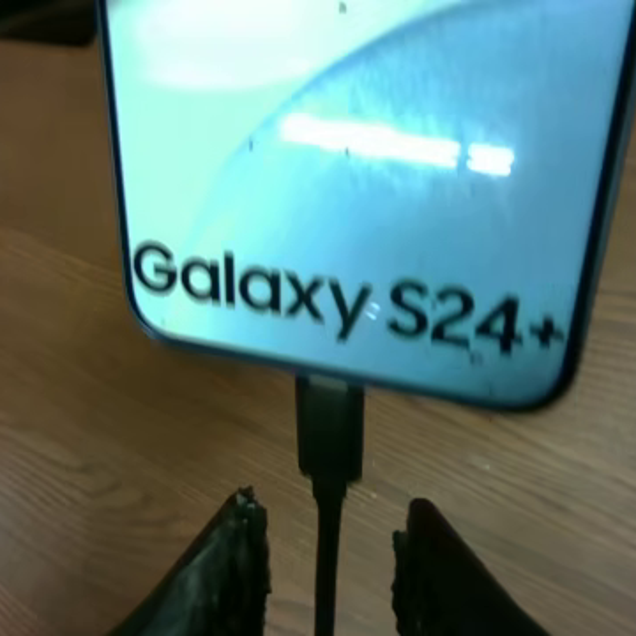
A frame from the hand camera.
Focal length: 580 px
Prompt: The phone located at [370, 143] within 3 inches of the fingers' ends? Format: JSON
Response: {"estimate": true}

